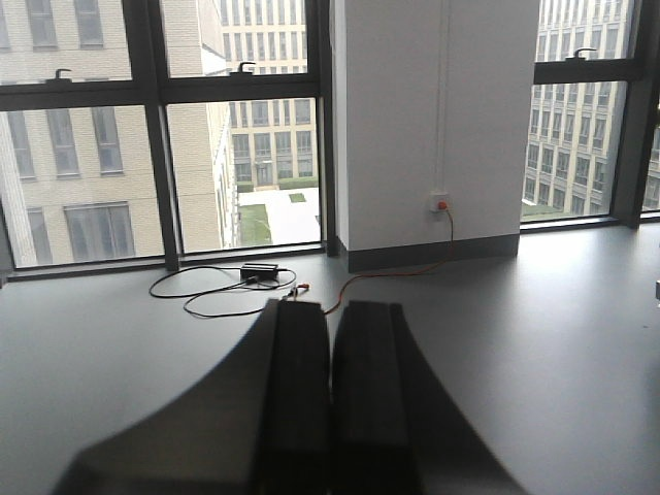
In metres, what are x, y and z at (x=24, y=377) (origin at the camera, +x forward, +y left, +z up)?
(1.662, 0.955, -0.498)

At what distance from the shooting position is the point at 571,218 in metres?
2.84

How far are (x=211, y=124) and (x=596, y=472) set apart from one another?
1.95m

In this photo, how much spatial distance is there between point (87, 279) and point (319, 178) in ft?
3.89

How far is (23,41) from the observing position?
219.2 cm

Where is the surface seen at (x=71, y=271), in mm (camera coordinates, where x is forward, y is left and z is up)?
(2420, 1168, -225)

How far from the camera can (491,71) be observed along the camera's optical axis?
2215 millimetres

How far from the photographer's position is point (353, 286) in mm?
2208

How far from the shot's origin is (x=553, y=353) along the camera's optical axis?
66.47 inches

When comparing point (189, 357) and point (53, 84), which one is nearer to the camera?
point (189, 357)

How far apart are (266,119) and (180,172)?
1.566 ft

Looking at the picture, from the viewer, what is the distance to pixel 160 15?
7.273ft

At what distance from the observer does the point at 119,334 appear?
1.90 meters

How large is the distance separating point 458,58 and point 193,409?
2299 millimetres

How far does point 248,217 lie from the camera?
99.88 inches

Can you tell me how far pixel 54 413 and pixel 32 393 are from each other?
15.0 centimetres

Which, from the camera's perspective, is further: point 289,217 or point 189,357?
point 289,217

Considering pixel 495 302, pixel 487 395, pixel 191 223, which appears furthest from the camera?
pixel 191 223

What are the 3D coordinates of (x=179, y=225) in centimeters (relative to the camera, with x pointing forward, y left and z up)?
(246.6, 67.4, -0.7)

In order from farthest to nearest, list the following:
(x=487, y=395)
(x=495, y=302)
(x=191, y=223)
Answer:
(x=191, y=223)
(x=495, y=302)
(x=487, y=395)

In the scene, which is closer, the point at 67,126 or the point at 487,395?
the point at 487,395

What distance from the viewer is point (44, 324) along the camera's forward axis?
1995 mm

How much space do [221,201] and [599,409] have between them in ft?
5.77
